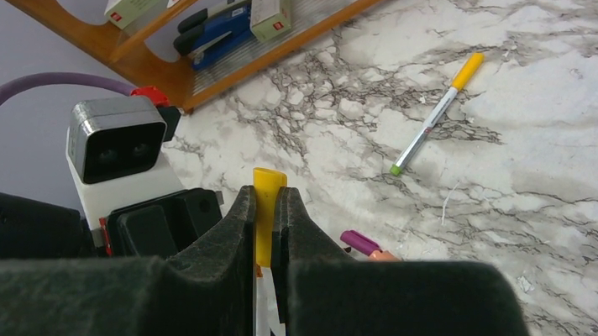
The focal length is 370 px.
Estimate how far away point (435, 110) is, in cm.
35.3
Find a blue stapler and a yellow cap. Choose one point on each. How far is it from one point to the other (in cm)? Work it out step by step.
Blue stapler: pixel (215, 31), depth ≈ 60.0 cm
Yellow cap: pixel (474, 62), depth ≈ 35.4 cm
Gap across the image ≈ 32.2 cm
Depth gap = 60.0 − 35.4 = 24.6 cm
Total distance = √(gap across the image² + depth gap²) = √(32.2² + 24.6²) = 40.5 cm
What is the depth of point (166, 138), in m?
0.218
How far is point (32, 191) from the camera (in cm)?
62.2
